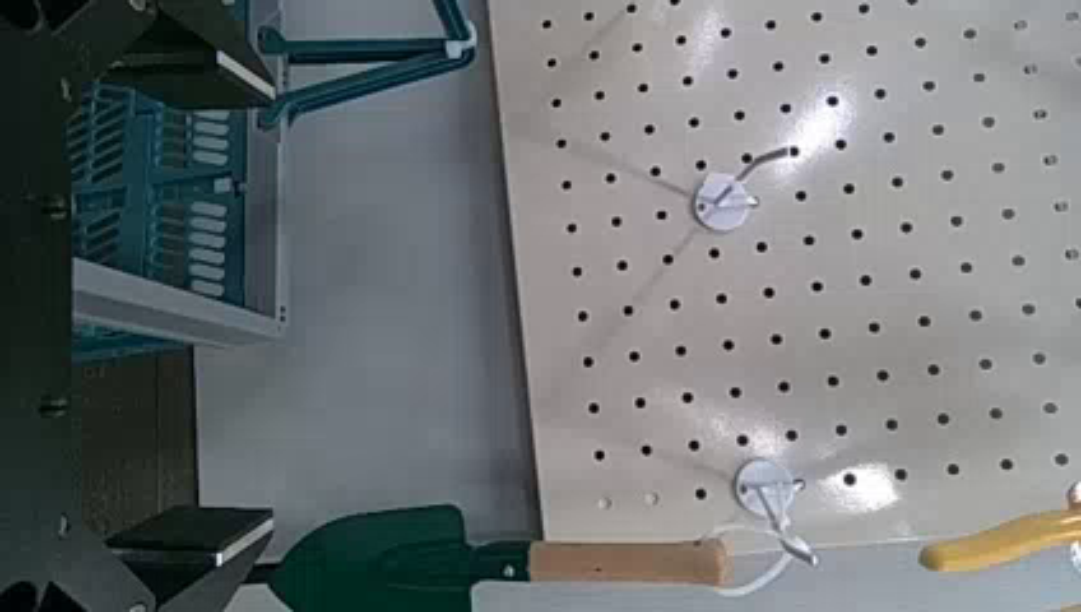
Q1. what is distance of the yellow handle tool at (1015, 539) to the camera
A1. That's 187 mm.

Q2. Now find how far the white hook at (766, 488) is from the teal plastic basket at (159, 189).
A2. It's about 384 mm.

